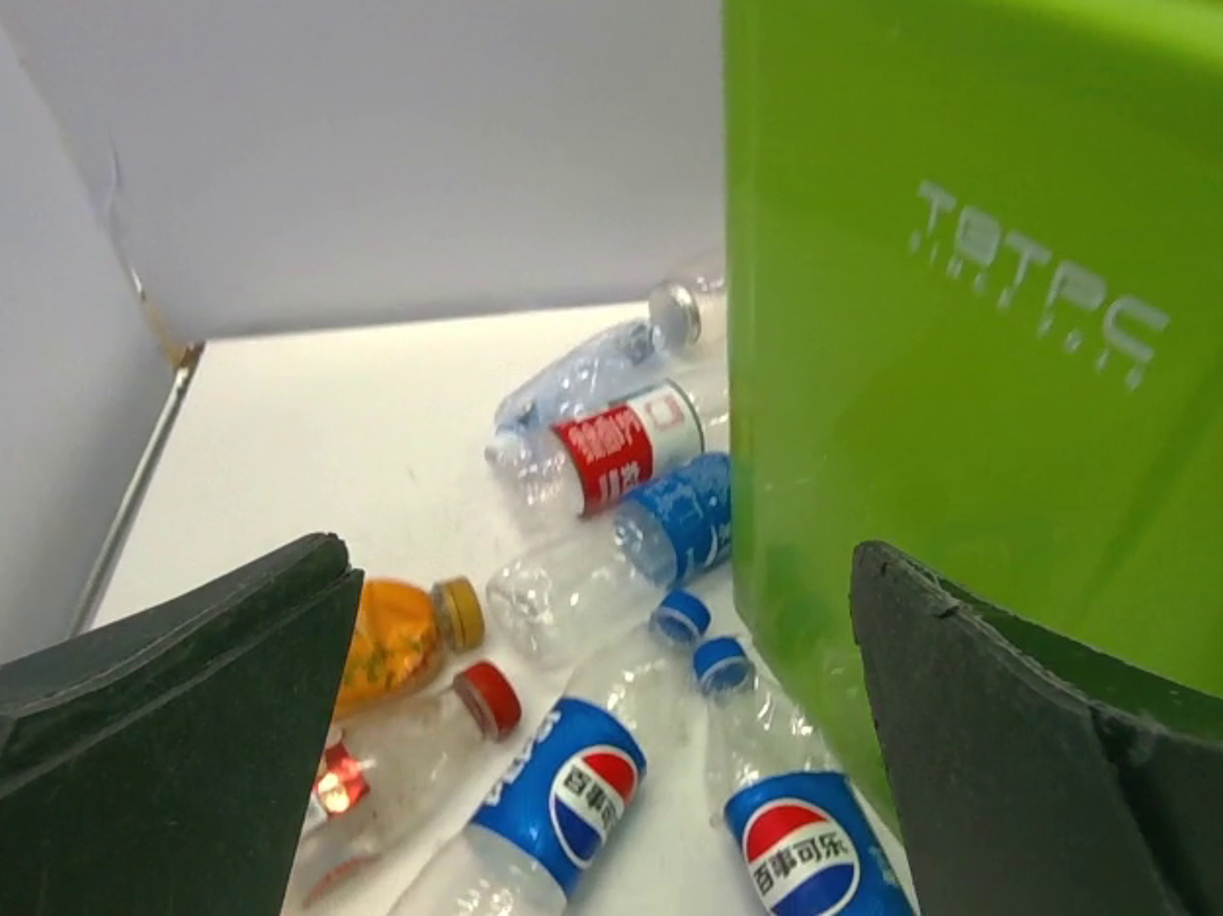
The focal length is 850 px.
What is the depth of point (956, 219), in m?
0.21
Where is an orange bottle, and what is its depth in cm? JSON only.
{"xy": [415, 624], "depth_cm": 46.5}
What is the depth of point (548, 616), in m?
0.49
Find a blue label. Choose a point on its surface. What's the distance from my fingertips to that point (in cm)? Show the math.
Where the fingertips would meet: pixel (597, 554), depth ≈ 14.9 cm
Blue label: pixel (553, 807), depth ≈ 37.4 cm
Ahead = object depth - fingertip depth = 37.4 - 14.9 = 22.5 cm
Right of the fingertips ≈ -2.7 cm
Down from the fingertips ≈ 13.8 cm
Straight-line distance = √(ahead² + right² + down²) = √(22.5² + (-2.7)² + 13.8²) = 26.5 cm
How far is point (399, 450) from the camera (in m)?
0.63
